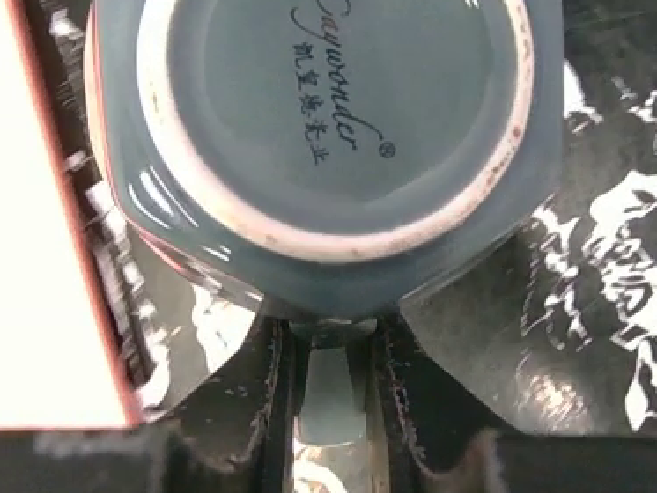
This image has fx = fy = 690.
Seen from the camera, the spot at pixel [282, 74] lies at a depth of 0.08 m.
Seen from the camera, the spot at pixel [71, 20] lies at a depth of 0.23 m.
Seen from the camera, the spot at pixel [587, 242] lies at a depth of 0.22 m.
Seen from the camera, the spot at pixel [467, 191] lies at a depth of 0.08 m.
